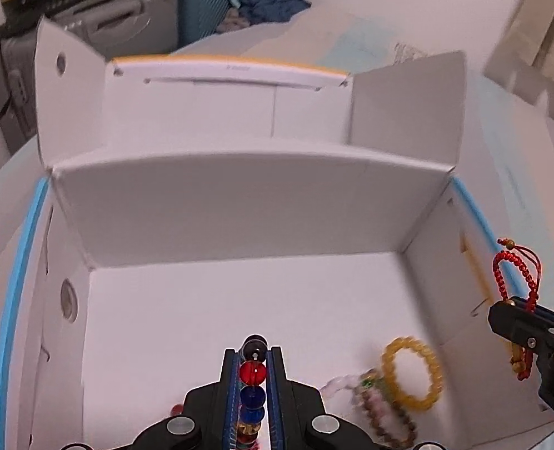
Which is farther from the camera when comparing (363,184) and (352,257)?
(352,257)

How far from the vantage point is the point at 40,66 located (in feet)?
0.599

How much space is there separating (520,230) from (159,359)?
56.4 cm

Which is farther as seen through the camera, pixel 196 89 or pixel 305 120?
pixel 305 120

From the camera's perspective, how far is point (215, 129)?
1.448ft

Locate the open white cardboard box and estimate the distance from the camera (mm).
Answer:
(243,215), 278 mm

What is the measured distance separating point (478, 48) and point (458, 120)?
1.032m

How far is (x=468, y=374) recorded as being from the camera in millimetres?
250

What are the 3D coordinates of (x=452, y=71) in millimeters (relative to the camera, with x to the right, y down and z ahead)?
(171, -156, 280)

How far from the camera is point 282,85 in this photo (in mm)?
449

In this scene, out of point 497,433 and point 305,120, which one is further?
point 305,120

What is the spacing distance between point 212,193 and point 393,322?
7.96 inches

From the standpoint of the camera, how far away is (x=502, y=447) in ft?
0.562

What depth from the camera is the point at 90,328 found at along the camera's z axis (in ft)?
0.807

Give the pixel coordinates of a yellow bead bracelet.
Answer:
[413,374]

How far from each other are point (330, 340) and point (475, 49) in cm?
121.1

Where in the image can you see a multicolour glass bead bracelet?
(253, 388)

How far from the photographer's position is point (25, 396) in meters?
0.125

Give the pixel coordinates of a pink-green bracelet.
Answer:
[341,384]

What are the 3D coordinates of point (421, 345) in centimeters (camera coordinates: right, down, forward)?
(13.7, 10.7, 28.3)

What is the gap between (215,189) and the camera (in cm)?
25.2
